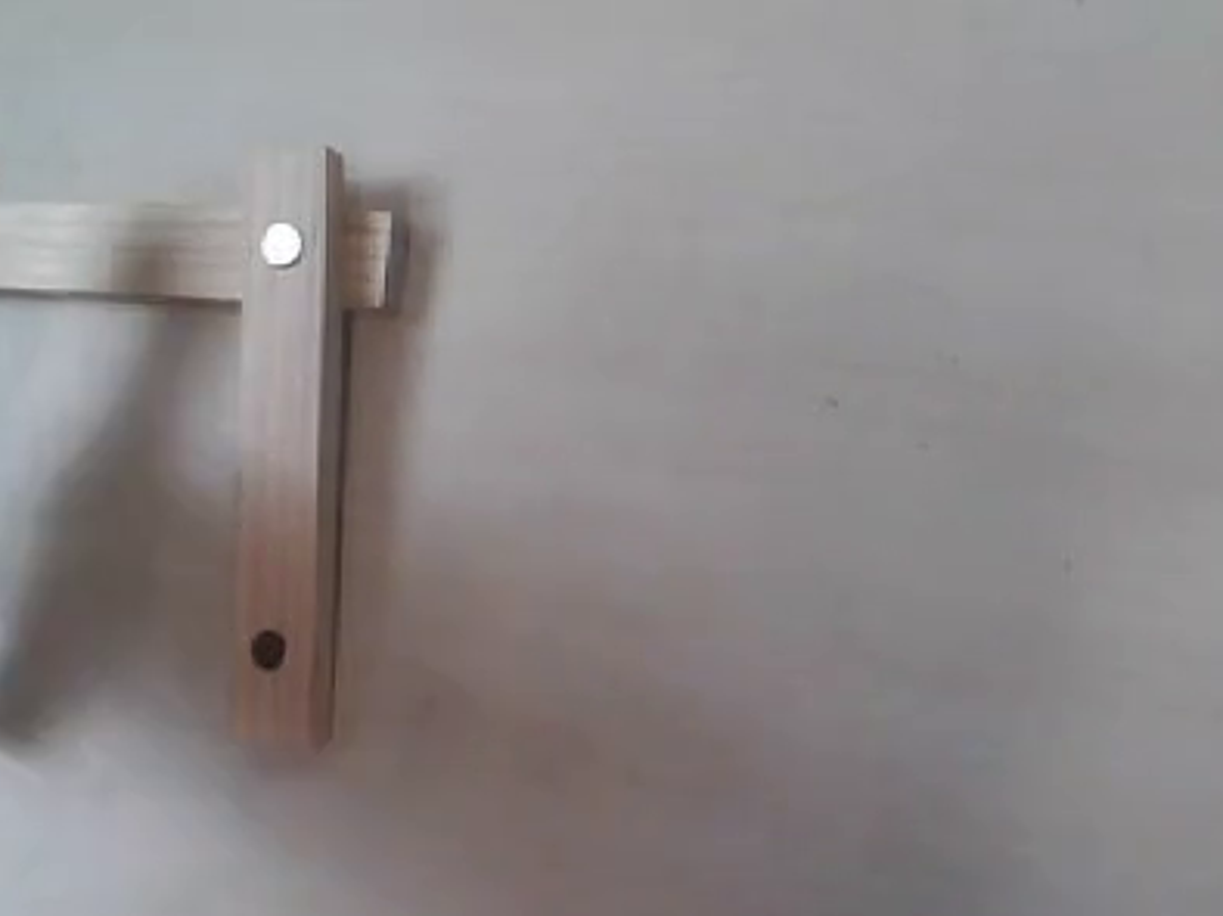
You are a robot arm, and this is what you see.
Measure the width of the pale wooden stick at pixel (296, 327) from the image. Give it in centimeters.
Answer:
1.9
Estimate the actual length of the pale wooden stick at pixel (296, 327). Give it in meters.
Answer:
0.109
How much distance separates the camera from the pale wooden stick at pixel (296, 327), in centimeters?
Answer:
27.9
